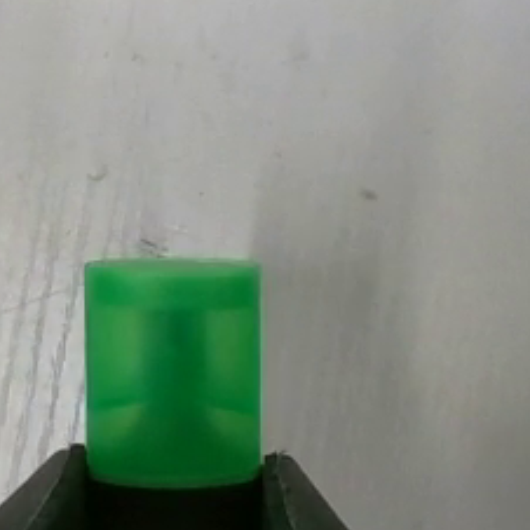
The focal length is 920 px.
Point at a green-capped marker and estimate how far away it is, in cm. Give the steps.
Position in the image: (172, 324)
Edge pixels: (171, 260), (175, 485)
Apparent size = √((175 − 171)² + (485 − 260)²) = 225 px
Real size ≈ 3.3 cm
Depth = focal length × real size ÷ apparent size = 920 × 3.3 ÷ 225 = 13.5 cm
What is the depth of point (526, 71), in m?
0.192
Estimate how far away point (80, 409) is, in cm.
21.1
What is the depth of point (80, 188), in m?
0.207
